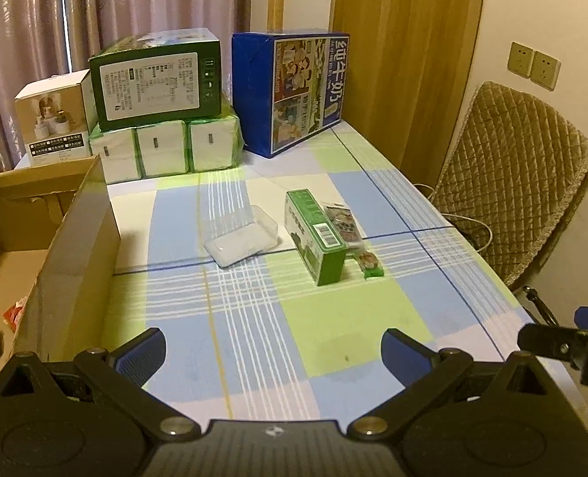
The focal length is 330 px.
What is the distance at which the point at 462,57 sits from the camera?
818 millimetres

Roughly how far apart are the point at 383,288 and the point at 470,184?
0.695 meters

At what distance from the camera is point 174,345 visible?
300mm

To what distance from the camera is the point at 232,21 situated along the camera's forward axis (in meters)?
1.243

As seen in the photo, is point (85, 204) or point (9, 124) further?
point (9, 124)

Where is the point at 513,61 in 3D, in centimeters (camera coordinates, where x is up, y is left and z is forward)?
(51.3, -63.8, 69.1)

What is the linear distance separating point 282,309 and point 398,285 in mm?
148

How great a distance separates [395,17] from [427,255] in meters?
0.642

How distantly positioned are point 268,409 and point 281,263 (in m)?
0.186

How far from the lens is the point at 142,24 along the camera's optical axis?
1103 mm

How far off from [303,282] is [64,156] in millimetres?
470

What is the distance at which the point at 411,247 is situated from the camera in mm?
448

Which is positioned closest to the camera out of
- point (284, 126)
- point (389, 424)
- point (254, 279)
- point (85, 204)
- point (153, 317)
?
point (389, 424)

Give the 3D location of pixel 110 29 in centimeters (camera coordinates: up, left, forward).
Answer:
(92.7, 77.6, 106.0)

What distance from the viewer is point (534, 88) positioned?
65.5cm

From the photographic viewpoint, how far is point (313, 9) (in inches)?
28.19

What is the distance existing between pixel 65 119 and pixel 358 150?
0.569 m

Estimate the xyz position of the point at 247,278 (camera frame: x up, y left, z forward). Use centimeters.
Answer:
(-4.6, 5.5, 38.2)

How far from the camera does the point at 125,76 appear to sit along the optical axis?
1.337 feet

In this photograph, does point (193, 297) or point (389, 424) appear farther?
point (193, 297)

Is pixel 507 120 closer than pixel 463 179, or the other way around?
pixel 507 120

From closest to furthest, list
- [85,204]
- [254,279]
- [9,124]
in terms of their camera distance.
[85,204] < [254,279] < [9,124]

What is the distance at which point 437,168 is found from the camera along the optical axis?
3.558 feet
